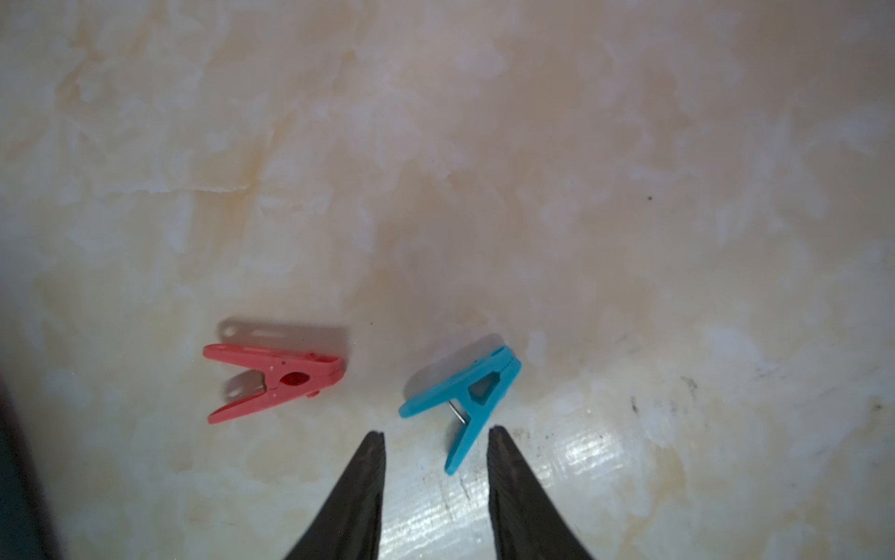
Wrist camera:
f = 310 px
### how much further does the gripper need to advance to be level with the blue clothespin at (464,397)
0.027 metres forward.

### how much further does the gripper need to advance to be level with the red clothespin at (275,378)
0.032 metres forward.

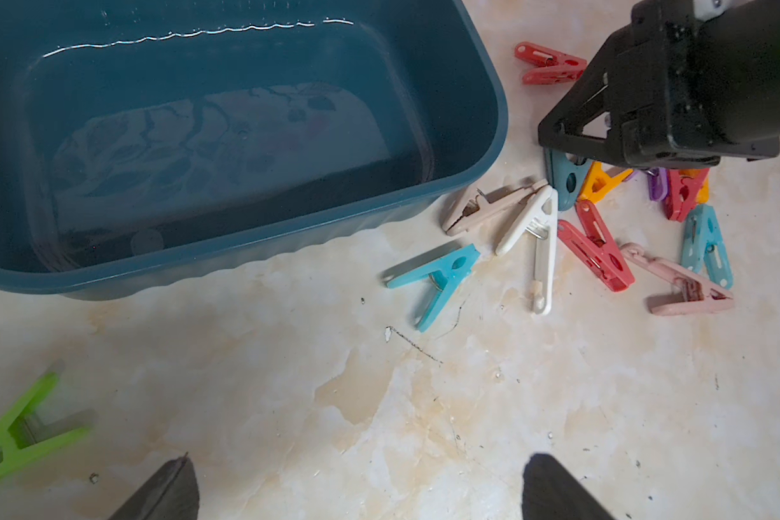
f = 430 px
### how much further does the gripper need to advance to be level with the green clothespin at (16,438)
0.057 metres forward.

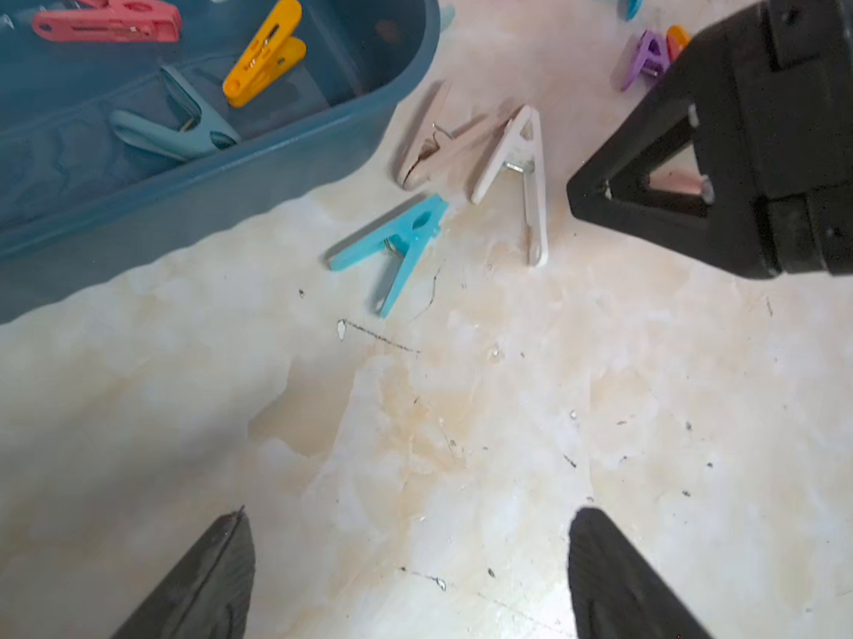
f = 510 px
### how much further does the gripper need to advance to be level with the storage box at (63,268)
0.078 metres forward.

